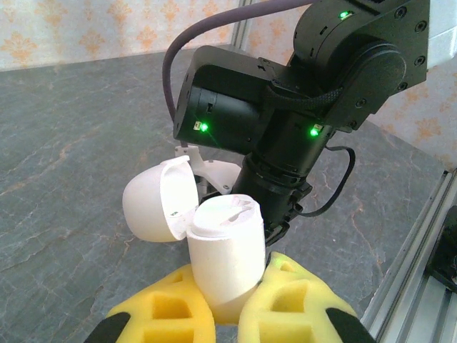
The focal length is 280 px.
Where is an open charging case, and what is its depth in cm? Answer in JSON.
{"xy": [223, 250], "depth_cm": 6.7}
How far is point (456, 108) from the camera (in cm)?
62.8
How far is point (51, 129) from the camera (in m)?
0.44
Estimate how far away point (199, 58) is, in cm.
18.8
